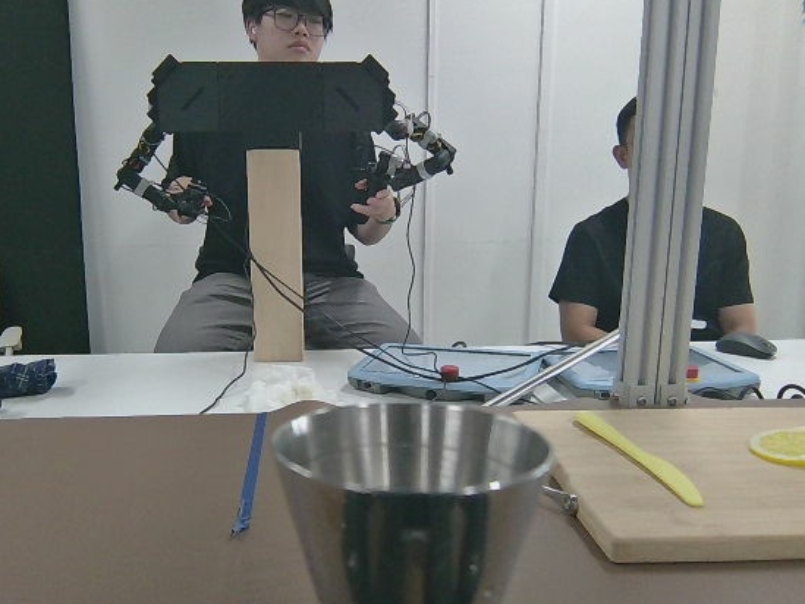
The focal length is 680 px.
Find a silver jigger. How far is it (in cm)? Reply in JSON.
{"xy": [411, 497], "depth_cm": 13.0}
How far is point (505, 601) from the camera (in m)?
0.379
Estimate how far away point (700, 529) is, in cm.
41.9
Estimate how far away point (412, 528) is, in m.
0.133
